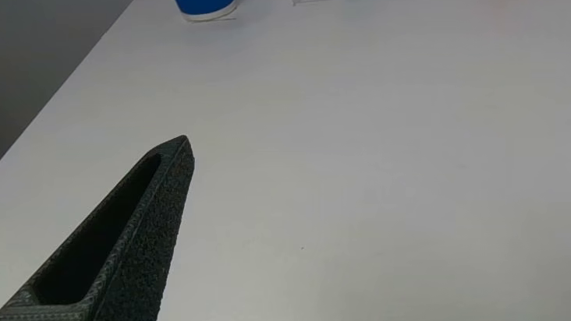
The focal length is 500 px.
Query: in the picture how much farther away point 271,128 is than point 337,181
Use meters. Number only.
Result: 0.056
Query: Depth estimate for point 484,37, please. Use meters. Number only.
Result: 0.405
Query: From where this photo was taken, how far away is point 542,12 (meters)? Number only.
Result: 0.419
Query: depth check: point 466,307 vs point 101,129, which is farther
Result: point 101,129
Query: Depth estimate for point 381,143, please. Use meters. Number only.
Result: 0.328
